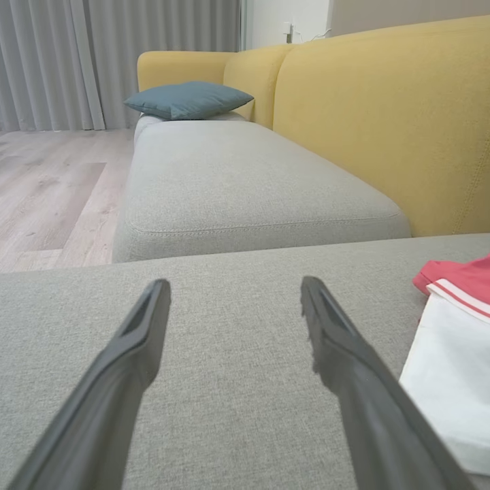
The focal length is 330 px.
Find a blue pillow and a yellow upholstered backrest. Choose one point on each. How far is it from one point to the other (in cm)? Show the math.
Blue pillow: pixel (192, 99), depth ≈ 151.3 cm
Yellow upholstered backrest: pixel (461, 109), depth ≈ 55.5 cm
Difference across the image ≈ 74.7 cm
Depth difference = 151.3 - 55.5 = 95.8 cm
Total distance = √(difference across the image² + depth difference²) = √(74.7² + 95.8²) = 121.5 cm
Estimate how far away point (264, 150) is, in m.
0.915
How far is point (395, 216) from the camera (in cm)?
64.0
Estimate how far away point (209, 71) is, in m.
2.489
